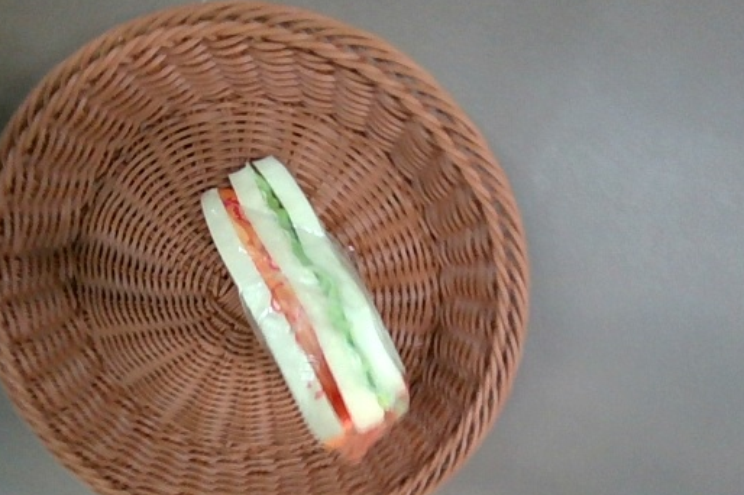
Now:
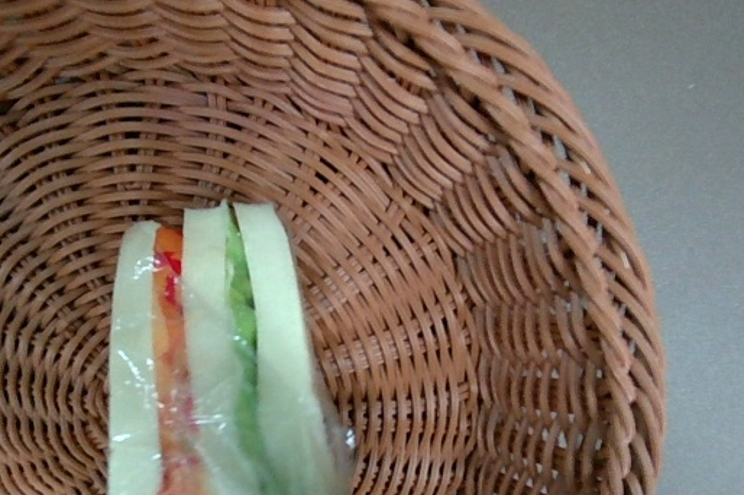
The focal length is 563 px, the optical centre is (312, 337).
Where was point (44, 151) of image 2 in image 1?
[144, 170]
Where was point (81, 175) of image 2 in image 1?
[167, 177]
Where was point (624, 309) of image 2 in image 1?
[471, 152]
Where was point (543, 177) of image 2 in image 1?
[401, 97]
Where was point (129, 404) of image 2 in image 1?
[230, 273]
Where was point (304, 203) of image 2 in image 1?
[293, 152]
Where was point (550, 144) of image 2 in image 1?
[402, 78]
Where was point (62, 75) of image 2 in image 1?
[143, 125]
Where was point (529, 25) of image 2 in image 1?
[392, 1]
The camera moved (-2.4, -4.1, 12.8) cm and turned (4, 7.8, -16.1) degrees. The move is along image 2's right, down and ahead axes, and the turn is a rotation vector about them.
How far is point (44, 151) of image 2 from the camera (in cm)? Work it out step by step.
Match in image 1: (144, 170)
Lens distortion: small
Corrected for the turn = (144, 170) rotated by (-4, -7.8, 16.1) degrees = (112, 154)
Parallax in x = 112 - 44 = 68 px
Pixels from centre = 112 - 312 = -200 px
Depth = (focal length * move right - pixels from centre * move ahead) / parallax = (563 * (-2.4) - (-200) * 12.8) / 68 = (-1351.2 - (-2560)) / 68 = 1208.8 / 68 = 17.8 cm
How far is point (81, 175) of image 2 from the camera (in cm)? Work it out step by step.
Match in image 1: (167, 177)
Lens distortion: small
Corrected for the turn = (167, 177) rotated by (-4, -7.8, 16.1) degrees = (133, 168)
Parallax in x = 133 - 81 = 52 px
Pixels from centre = 133 - 312 = -179 px
Depth = (focal length * move right - pixels from centre * move ahead) / parallax = (563 * (-2.4) - (-179) * 12.8) / 52 = (-1351.2 - (-2291.2)) / 52 = 940 / 52 = 18.1 cm
